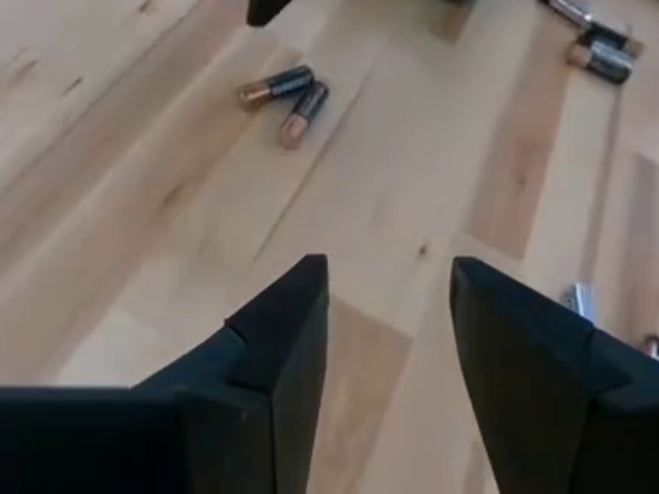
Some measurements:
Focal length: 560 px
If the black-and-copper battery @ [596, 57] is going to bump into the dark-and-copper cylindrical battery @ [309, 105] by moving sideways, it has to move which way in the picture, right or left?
left
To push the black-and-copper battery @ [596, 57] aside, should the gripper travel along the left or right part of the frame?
right
